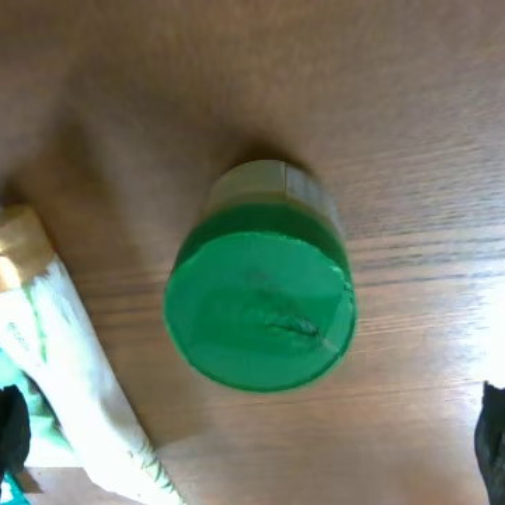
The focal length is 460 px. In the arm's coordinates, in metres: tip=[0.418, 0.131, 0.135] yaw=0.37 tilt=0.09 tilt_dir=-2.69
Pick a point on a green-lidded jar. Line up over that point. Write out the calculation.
Green-lidded jar: at (261, 293)
Spot straight below the gripper: (254, 281)
Gap right in the image ≈ 0.001 m
Gap up in the image ≈ -0.005 m
Image right, in the arm's axes = (cos(yaw), sin(yaw)) = (cos(0.37), sin(0.37)) = (0.932, 0.362)
Image up, in the arm's axes = (-sin(yaw), cos(yaw)) = (-0.362, 0.932)
Move = gap right × image right + gap up × image up = 0.001 × (0.932, 0.362) + (-0.005) × (-0.362, 0.932) = (0.003, -0.004) m
Target = tip + move = (0.418, 0.131) + (0.003, -0.004) = (0.421, 0.127) m
Length of the move = √(0.003² + (-0.004)²) = 0.005 m
Already lined up (within 0.02 m)? 0.005 < 0.02, so yes
